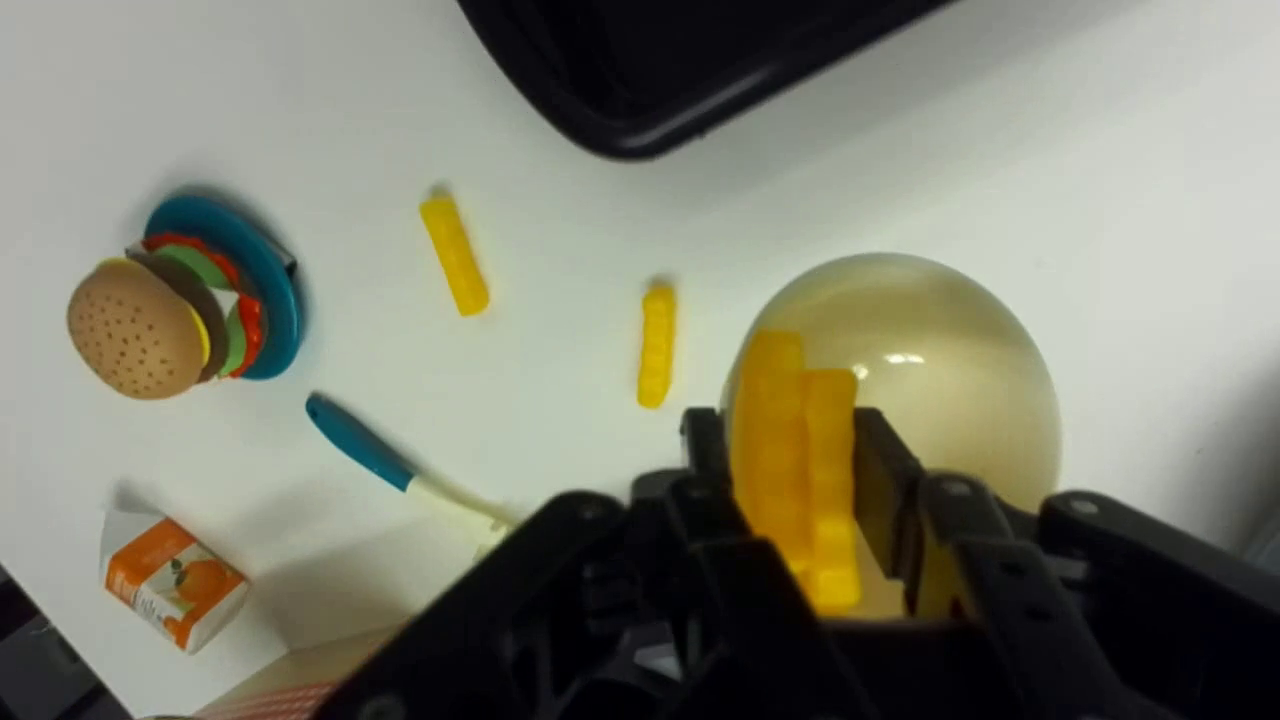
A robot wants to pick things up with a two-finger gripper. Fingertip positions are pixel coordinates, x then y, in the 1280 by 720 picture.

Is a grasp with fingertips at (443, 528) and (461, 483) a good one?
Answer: Yes

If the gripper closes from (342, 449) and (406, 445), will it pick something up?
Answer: No

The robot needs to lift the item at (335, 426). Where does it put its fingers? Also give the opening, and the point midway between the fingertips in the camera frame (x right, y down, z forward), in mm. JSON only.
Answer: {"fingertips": [[363, 473], [384, 419]], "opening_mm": 45, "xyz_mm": [-146, 47, 399]}

